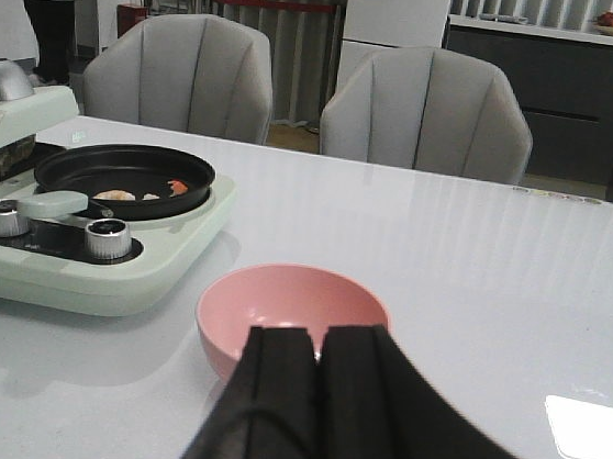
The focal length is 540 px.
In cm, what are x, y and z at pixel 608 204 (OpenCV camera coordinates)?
(47.2, -3.9, 85.3)

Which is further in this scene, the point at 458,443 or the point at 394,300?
the point at 394,300

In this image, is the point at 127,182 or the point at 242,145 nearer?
the point at 127,182

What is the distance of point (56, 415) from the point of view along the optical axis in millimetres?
342

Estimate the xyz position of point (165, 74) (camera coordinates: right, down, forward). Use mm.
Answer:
(-360, -397, 1383)

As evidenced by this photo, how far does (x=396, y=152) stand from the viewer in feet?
4.32

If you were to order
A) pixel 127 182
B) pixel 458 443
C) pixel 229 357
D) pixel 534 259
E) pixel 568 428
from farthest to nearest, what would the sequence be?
pixel 534 259, pixel 127 182, pixel 568 428, pixel 229 357, pixel 458 443

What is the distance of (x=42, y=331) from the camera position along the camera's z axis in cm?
41.4

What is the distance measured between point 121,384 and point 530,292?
0.41 metres

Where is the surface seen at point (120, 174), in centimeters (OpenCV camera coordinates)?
(-19.9, -5.9, 58.0)

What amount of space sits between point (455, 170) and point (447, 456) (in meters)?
1.27

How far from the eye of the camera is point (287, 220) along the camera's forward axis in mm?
661

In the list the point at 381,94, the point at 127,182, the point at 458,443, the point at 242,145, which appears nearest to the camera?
the point at 458,443

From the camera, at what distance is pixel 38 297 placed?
400mm

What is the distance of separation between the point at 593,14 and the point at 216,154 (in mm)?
3358

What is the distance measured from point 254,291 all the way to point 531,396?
22.3 centimetres

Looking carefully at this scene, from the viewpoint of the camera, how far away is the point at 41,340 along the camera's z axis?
1.322 feet

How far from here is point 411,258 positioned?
0.60m

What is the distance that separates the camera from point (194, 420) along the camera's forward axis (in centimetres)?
35.1

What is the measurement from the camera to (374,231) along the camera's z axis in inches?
25.99

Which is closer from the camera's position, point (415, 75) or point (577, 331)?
point (577, 331)

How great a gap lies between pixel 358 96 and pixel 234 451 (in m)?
1.25
